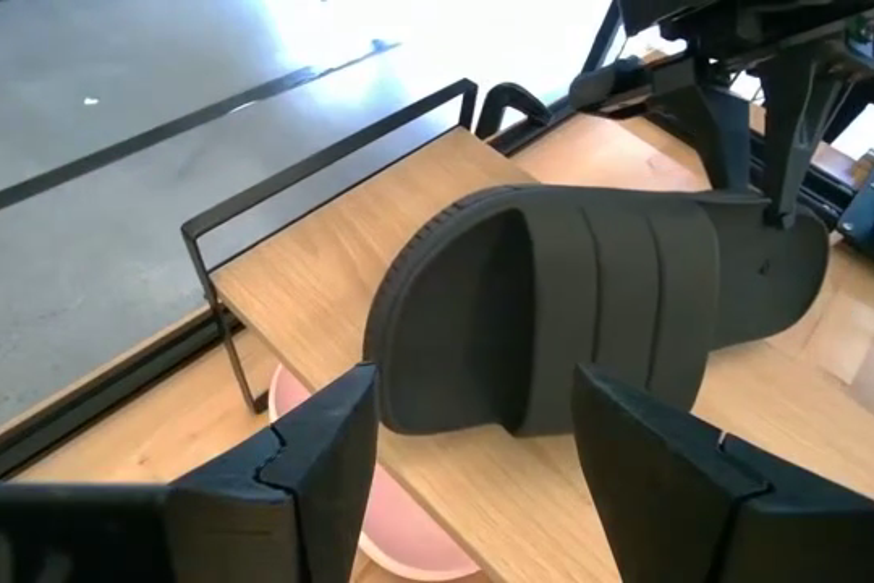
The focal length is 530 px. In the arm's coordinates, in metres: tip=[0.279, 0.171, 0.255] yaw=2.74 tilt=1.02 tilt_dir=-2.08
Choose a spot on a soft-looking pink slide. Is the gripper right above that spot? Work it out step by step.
Soft-looking pink slide: at (405, 541)
Going straight down, the gripper lands: below the image
Offset right in the image ≈ 0.026 m
Offset up in the image ≈ 0.027 m
Image right, in the arm's axes = (cos(yaw), sin(yaw)) = (cos(2.74), sin(2.74)) = (-0.920, 0.391)
Image up, in the arm's axes = (-sin(yaw), cos(yaw)) = (-0.391, -0.920)
Move = offset right × image right + offset up × image up = 0.026 × (-0.920, 0.391) + 0.027 × (-0.391, -0.920) = (-0.034, -0.015) m
Target = tip + move = (0.279, 0.171) + (-0.034, -0.015) = (0.245, 0.156) m
Length of the move = √((-0.034)² + (-0.015)²) = 0.037 m
Lined up (within 0.02 m)? 0.037 ≥ 0.02, so no
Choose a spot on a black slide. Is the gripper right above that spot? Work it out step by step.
Black slide: at (552, 277)
Going straight down, the gripper lands: below the image
Offset right in the image ≈ 0.041 m
Offset up in the image ≈ 0.061 m
Image right, in the arm's axes = (cos(yaw), sin(yaw)) = (cos(2.74), sin(2.74)) = (-0.920, 0.391)
Image up, in the arm's axes = (-sin(yaw), cos(yaw)) = (-0.391, -0.920)
Move = offset right × image right + offset up × image up = 0.041 × (-0.920, 0.391) + 0.061 × (-0.391, -0.920) = (-0.062, -0.040) m
Target = tip + move = (0.279, 0.171) + (-0.062, -0.040) = (0.217, 0.131) m
Length of the move = √((-0.062)² + (-0.040)²) = 0.074 m
Lined up (within 0.02 m)? 0.074 ≥ 0.02, so no
